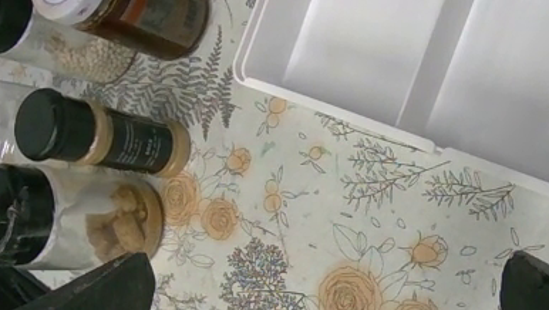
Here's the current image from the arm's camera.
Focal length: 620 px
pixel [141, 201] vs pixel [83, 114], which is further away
pixel [141, 201]
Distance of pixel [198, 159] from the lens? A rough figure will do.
approximately 42 cm
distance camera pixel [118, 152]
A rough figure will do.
approximately 38 cm
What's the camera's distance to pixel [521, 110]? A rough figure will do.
approximately 30 cm
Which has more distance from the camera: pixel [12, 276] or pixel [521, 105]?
pixel [12, 276]
